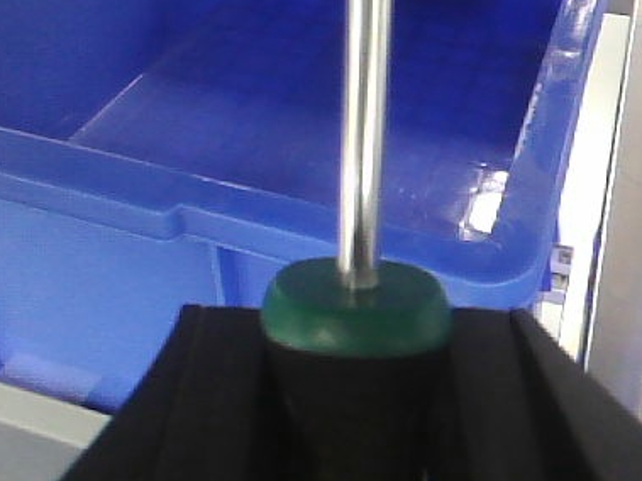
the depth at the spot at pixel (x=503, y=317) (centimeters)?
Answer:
The depth is 11.1 centimeters.
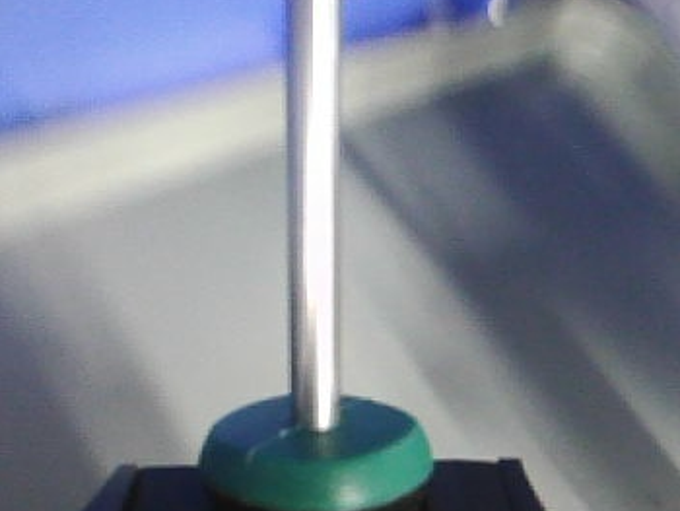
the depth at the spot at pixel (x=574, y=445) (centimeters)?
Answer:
The depth is 23.4 centimeters.
